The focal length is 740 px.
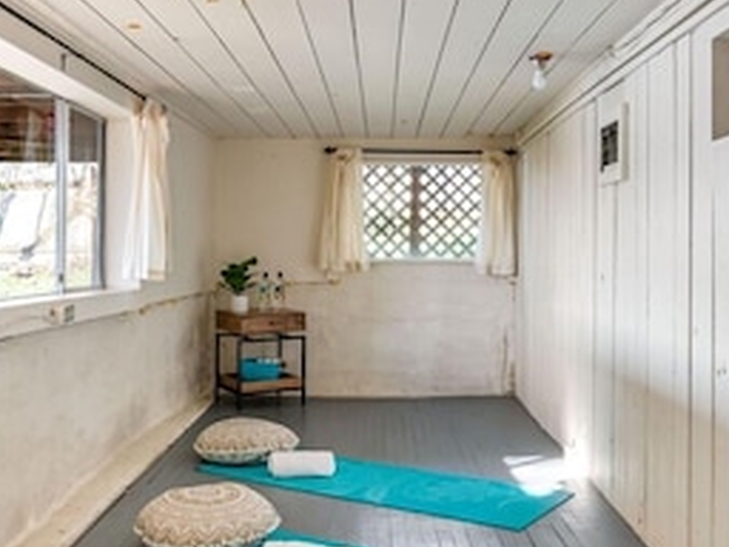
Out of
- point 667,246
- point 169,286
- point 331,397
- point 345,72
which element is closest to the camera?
point 667,246

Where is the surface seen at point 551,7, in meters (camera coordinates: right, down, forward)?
(0.66, -0.94, 2.64)

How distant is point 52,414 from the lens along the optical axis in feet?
10.2

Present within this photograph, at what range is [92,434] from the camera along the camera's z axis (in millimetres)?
3592

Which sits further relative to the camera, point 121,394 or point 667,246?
point 121,394

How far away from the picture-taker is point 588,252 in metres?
3.73

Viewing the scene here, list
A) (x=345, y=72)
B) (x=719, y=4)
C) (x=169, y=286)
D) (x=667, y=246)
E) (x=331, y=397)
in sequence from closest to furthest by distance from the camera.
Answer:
(x=719, y=4) < (x=667, y=246) < (x=345, y=72) < (x=169, y=286) < (x=331, y=397)

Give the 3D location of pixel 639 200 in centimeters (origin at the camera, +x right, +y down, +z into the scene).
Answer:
(110, -28, 294)

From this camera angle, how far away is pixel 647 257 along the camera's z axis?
2848 mm

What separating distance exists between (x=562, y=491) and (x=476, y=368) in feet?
8.10

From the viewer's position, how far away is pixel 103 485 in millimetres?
3446

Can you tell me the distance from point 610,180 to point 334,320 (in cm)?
308

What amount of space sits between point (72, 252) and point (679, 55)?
2.85m

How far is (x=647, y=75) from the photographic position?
2.86 meters

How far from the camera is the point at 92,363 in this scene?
3.58 metres

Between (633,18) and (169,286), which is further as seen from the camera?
(169,286)

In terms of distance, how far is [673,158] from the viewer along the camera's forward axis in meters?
2.60

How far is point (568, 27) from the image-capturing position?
2892 mm

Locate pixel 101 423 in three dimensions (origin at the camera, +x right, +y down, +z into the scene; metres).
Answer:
(-1.33, 0.76, 3.72)

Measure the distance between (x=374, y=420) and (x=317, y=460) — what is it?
4.52 ft

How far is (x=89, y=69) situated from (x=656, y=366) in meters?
2.76

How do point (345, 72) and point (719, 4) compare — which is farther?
point (345, 72)

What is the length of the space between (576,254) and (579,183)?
0.38 meters
